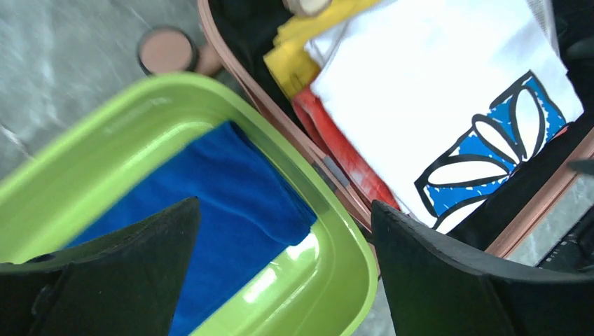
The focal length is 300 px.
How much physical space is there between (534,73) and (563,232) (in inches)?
11.46

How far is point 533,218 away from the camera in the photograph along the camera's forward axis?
30.8 centimetres

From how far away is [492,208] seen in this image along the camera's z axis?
33.8 cm

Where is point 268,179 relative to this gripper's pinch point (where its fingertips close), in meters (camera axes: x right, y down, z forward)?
(-0.021, -0.008, 0.146)

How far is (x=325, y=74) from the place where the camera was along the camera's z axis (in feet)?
0.83

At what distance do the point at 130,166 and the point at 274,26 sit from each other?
21.3cm

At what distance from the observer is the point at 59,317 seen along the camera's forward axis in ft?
0.20

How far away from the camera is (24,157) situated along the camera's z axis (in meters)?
0.30

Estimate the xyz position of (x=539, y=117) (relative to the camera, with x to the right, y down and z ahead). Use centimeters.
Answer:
(26.3, -5.6, 32.3)

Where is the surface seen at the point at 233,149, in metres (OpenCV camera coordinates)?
(-0.059, -0.019, 0.285)

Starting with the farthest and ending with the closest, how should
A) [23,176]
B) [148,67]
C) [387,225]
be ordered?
[148,67]
[23,176]
[387,225]

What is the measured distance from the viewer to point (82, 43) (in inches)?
12.03

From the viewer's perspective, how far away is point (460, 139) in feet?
0.98

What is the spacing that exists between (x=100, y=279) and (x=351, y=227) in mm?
210

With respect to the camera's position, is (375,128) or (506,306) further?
(375,128)

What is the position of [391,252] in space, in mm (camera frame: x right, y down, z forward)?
(38, 33, 119)

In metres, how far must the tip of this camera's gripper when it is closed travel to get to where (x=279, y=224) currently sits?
0.16

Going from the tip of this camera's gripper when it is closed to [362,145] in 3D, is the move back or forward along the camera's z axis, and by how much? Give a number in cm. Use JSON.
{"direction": "forward", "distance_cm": 12.1}

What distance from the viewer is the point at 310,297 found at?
1.073ft

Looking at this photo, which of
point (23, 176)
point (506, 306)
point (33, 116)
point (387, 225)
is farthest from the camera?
point (33, 116)

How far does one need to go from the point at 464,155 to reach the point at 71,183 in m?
0.37

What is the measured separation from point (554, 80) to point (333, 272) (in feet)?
1.07

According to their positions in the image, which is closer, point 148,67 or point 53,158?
point 53,158

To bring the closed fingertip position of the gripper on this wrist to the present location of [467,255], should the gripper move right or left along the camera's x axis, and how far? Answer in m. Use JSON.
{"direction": "right", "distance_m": 0.052}

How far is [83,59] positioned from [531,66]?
481 millimetres

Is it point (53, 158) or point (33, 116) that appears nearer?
point (53, 158)

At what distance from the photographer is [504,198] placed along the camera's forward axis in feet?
1.11
